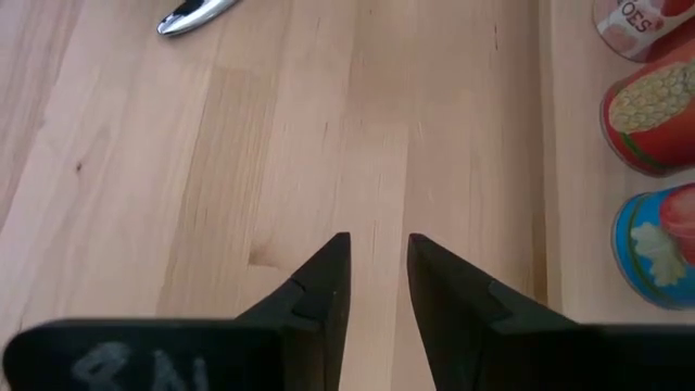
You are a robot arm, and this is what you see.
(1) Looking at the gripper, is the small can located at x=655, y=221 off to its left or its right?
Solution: Right.
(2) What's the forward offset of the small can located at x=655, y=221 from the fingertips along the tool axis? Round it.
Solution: 0.07 m.
